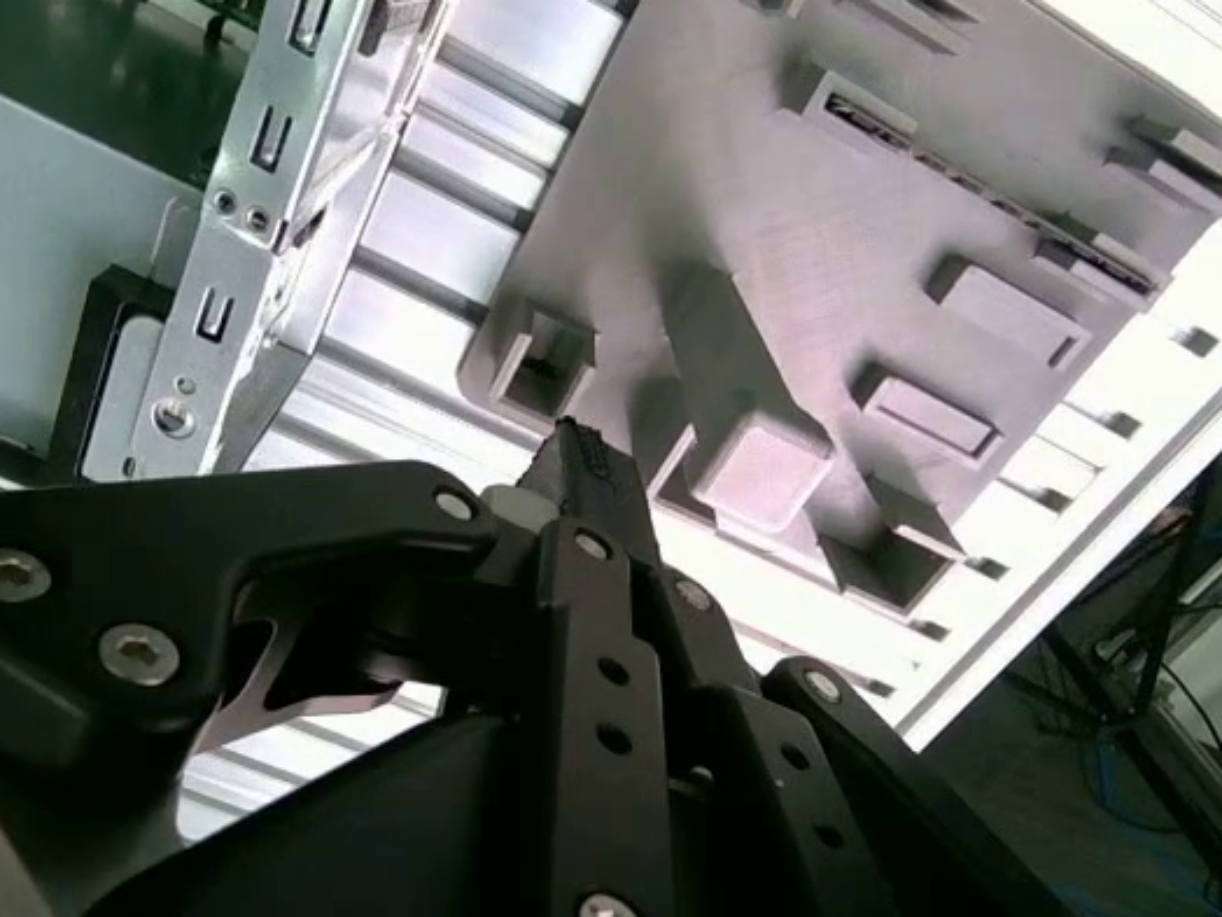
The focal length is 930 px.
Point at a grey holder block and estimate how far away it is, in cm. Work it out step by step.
Position in the image: (968, 290)
Edges: (936, 273), (1078, 352)
Apparent span = √((1078 − 936)² + (352 − 273)²) = 162 px
Real span ≈ 6.2 cm
Depth = focal length × real span / apparent span = 930 × 6.2 / 162 = 35.6 cm
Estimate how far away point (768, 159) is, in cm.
32.1
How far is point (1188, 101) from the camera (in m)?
0.31
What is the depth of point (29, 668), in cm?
7.0
